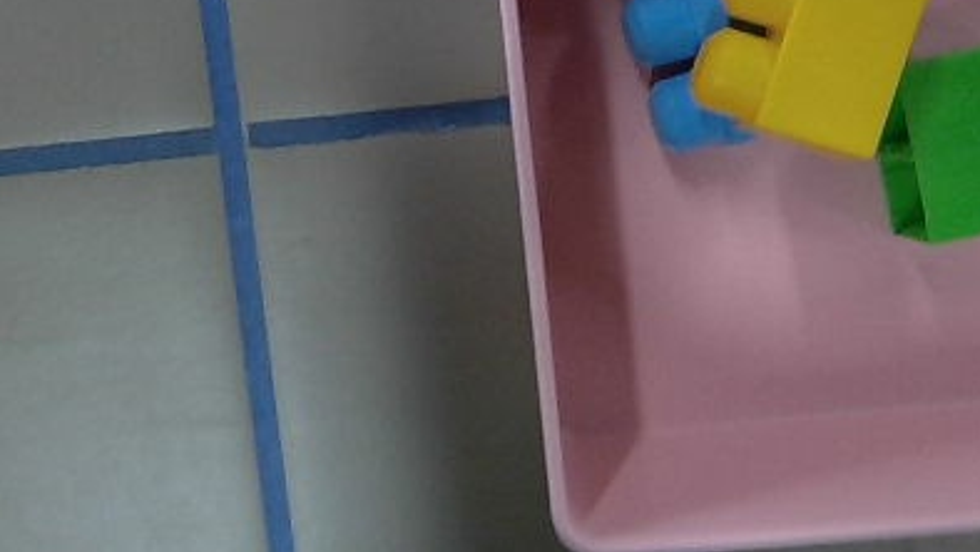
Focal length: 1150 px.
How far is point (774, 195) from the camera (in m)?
0.422
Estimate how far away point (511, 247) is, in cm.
42.9
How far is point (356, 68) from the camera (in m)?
0.427
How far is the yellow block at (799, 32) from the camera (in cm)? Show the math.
Actual span ≈ 5.5 cm
Edges: (730, 10), (903, 66)
Apparent span = √((903 − 730)² + (66 − 10)²) = 182 px
Distance from the camera = focal length × actual span ÷ apparent span = 1150 × 5.5 ÷ 182 = 34.8 cm
